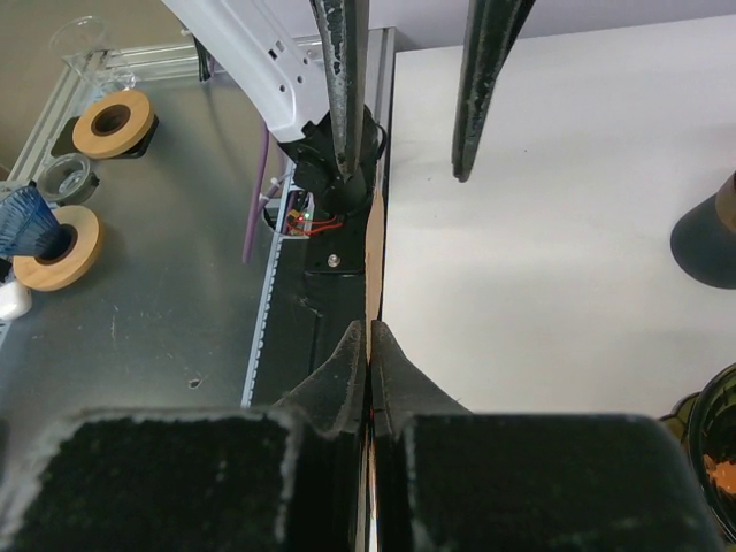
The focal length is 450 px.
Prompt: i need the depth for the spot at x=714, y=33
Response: 21.9 in.

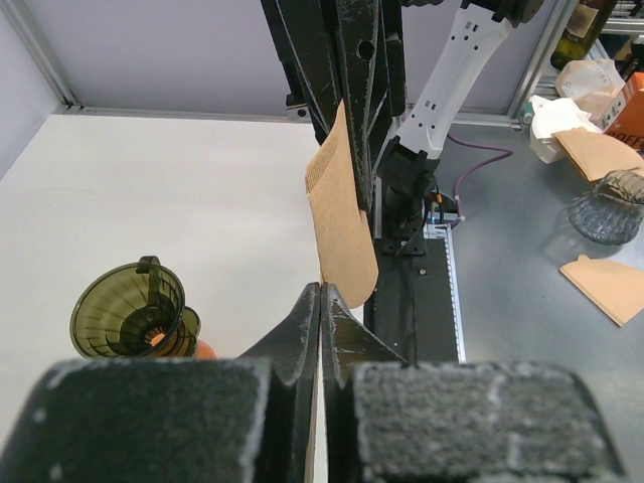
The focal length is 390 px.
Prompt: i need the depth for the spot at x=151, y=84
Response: 34.6 in.

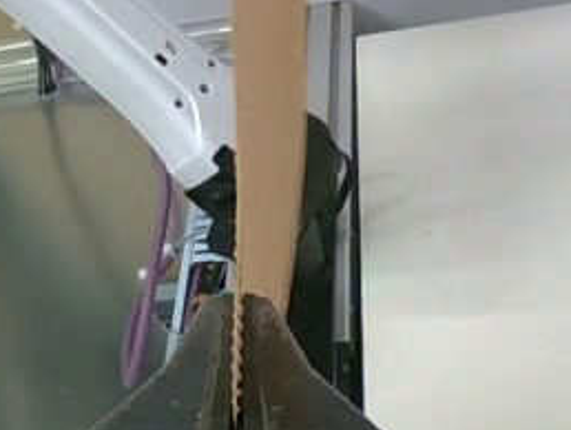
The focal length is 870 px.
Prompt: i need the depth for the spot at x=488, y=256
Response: 23.7 in.

